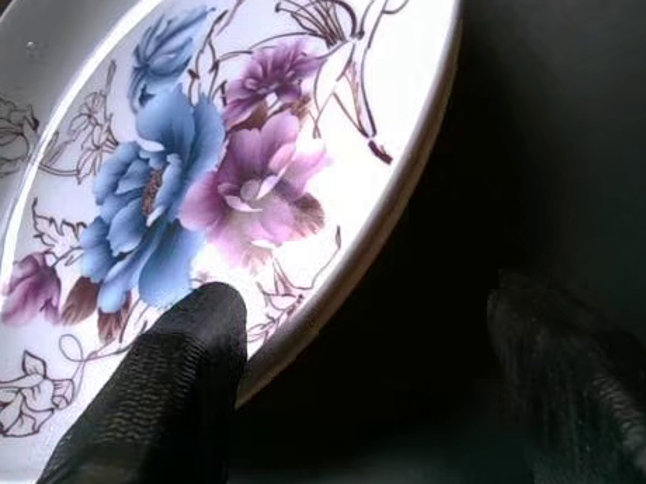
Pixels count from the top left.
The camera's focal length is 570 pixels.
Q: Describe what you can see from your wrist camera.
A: A shiny white plate decorated with blue, pink and purple flowers fills the upper left of the view. Two dark, textured gripper fingers reach in from the bottom, one of them overlapping the plate. The surface and background on the right are very dark.
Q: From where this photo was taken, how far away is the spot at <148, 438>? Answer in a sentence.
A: The range from the camera to the spot at <148, 438> is 6.0 centimeters.
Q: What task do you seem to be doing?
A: Grasping or placing a plate
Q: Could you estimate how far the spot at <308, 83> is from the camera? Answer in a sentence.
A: The depth of the spot at <308, 83> is 15.1 centimeters.
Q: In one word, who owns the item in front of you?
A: Unknown
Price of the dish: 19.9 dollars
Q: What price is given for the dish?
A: 19.9 dollars
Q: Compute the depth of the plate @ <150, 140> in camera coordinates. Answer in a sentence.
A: From the lens, the plate @ <150, 140> is about 18.8 centimeters away.
